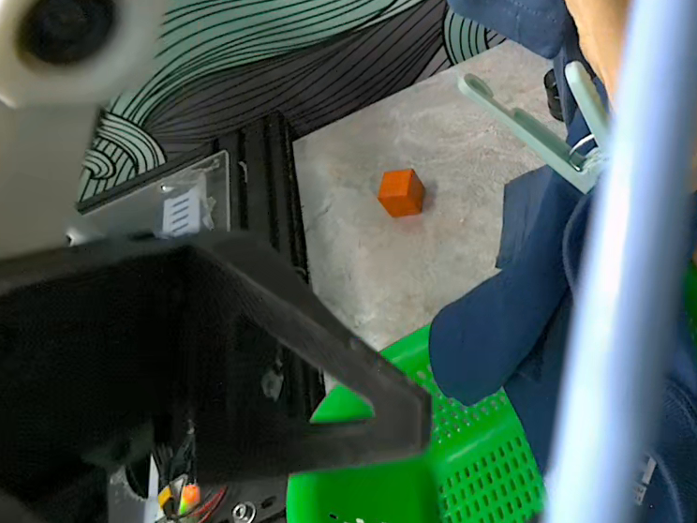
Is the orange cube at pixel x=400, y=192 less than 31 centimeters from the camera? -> no
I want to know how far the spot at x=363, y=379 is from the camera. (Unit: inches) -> Its depth is about 7.0 inches.
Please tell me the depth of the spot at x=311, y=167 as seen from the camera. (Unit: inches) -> Around 28.1 inches.
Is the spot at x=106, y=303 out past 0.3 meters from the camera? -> no
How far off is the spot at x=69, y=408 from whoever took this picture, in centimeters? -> Roughly 18.2 centimeters.
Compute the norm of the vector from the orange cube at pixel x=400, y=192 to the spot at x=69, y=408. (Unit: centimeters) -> They're about 43.0 centimeters apart.
